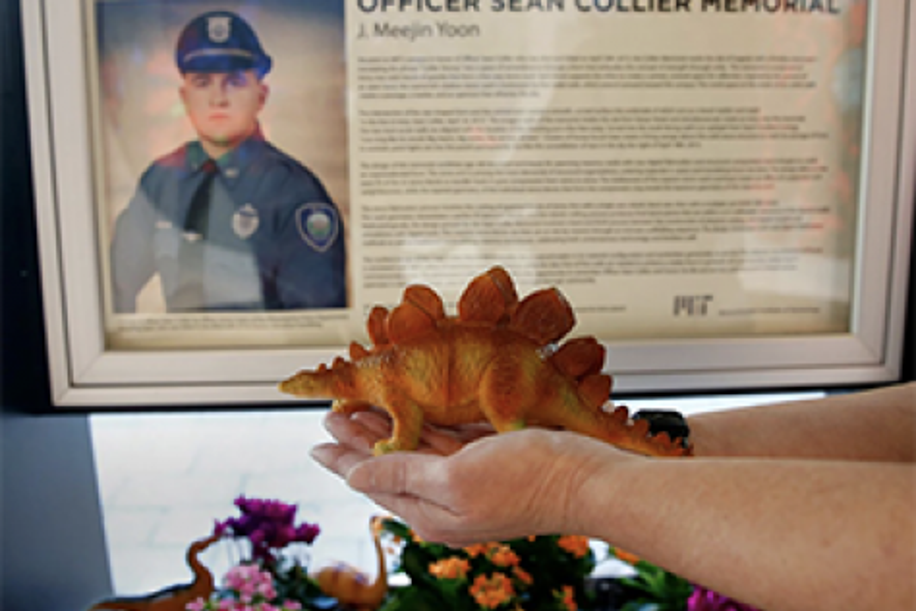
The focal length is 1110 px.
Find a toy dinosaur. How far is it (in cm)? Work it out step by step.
Position in the image: (478, 368)
Endpoints: (281, 383), (687, 449)
Apparent size = sqrt((687 - 281)^2 + (449 - 383)^2) = 411 px
True size: about 22.0 cm
Depth = focal length * true size / apparent size = 1110 * 22.0 / 411 = 59.4 cm
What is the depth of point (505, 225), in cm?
75.6
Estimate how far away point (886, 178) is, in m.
0.76
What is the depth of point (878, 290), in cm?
77.4
